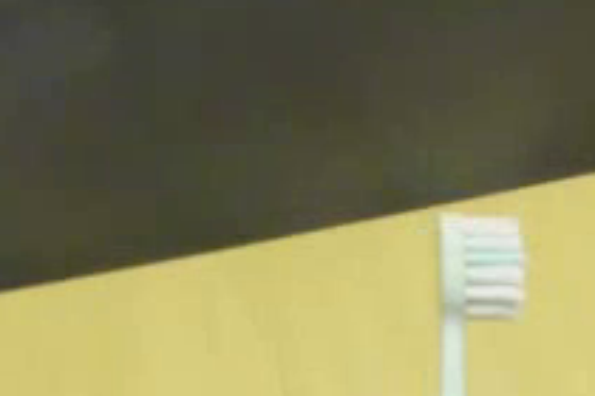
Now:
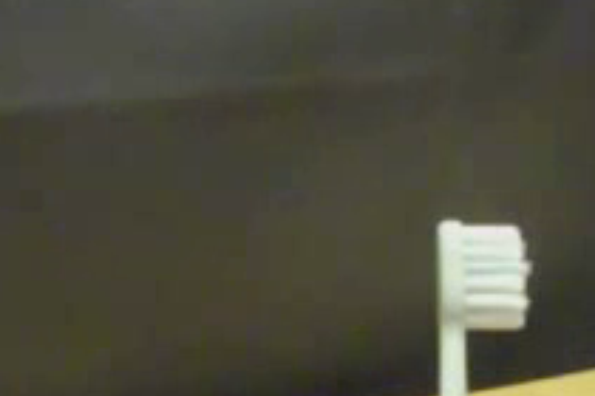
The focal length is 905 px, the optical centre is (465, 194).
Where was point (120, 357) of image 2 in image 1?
[301, 165]
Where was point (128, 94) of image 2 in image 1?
out of view
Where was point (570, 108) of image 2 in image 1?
out of view
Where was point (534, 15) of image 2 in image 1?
out of view
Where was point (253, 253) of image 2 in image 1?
[410, 69]
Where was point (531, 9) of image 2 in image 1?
out of view
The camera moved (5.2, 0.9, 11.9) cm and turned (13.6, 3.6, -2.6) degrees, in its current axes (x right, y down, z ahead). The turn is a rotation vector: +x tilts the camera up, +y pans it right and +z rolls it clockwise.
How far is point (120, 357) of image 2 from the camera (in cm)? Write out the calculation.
Match in image 1: (301, 165)
Lens distortion: too large to triangulate
Estimated depth ≈ 55.4 cm
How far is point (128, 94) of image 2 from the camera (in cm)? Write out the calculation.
Match in image 1: out of view, so can't triangulate
Estimated depth ≈ 51.8 cm
